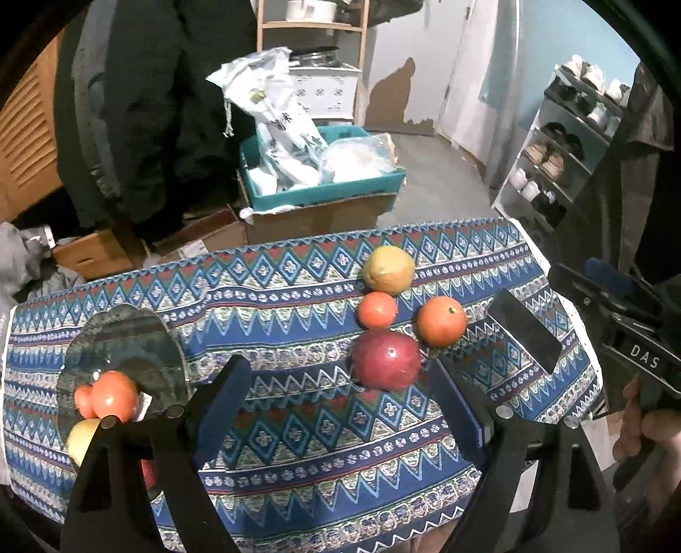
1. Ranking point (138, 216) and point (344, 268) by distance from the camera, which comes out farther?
Point (138, 216).
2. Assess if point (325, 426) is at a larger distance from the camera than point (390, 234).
No.
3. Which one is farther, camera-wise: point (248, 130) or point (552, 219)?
Point (552, 219).
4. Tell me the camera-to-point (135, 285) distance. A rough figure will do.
300mm.
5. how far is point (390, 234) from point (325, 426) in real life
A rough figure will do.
287mm.
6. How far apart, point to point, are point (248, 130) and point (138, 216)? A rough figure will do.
343mm.
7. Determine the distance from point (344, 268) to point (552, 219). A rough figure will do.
1086mm.
